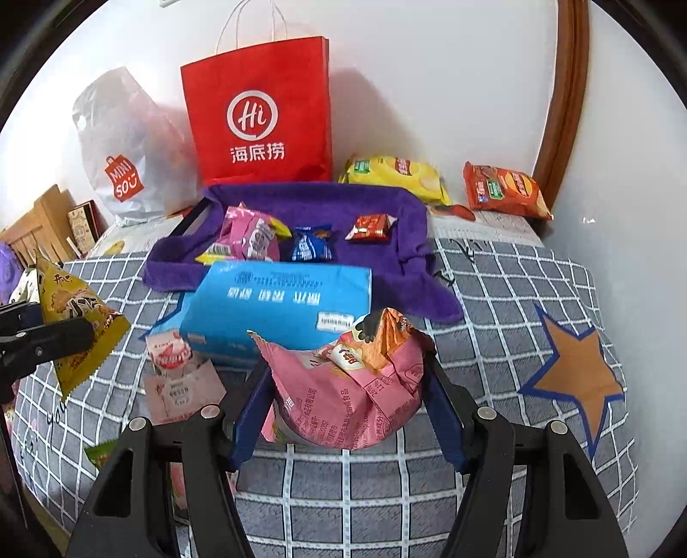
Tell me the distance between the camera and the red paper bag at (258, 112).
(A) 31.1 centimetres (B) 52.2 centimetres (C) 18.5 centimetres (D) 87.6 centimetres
(A) 31.1 centimetres
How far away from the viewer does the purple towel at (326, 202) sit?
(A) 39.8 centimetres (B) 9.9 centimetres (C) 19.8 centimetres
(A) 39.8 centimetres
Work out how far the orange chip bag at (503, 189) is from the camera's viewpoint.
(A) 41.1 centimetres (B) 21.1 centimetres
(A) 41.1 centimetres
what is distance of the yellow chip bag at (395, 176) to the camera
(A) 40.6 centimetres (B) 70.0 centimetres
(A) 40.6 centimetres
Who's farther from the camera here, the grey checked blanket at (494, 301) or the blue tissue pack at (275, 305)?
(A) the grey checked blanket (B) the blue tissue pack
(A) the grey checked blanket
